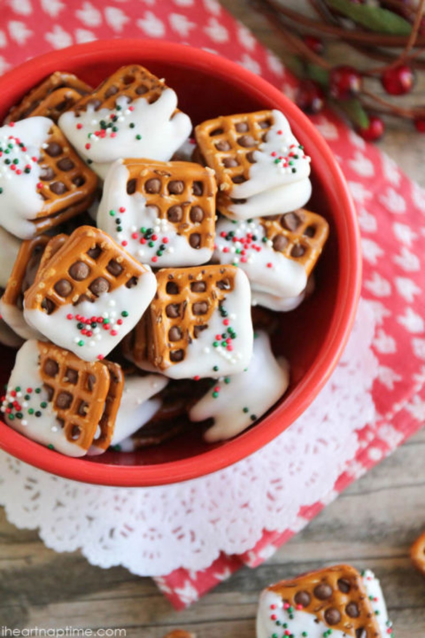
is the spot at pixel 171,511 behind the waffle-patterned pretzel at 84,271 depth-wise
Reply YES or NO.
YES
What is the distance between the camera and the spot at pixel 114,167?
31.3 centimetres
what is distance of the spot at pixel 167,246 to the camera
31.2 centimetres
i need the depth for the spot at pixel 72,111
32.6 centimetres
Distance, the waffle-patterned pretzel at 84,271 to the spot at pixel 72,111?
5.4 centimetres
